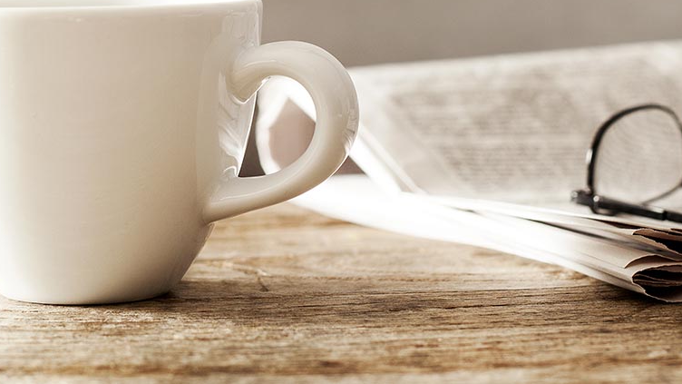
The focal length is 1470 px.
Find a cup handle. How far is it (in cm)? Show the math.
Pixel: (320, 144)
Edge pixels: (260, 207), (320, 46)
Size in pixels = √((320 - 260)² + (207 - 46)²) = 172 px
Actual size ≈ 3.7 cm
Distance from the camera = focal length · actual size / size in pixels = 1470 · 3.7 / 172 = 31.6 cm
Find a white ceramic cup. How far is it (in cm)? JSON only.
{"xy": [103, 132], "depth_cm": 30.8}
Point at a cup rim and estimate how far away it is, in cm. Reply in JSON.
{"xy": [90, 3], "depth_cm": 35.2}
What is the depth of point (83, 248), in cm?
32.0
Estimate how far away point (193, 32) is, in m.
0.310
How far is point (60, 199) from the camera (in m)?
0.313
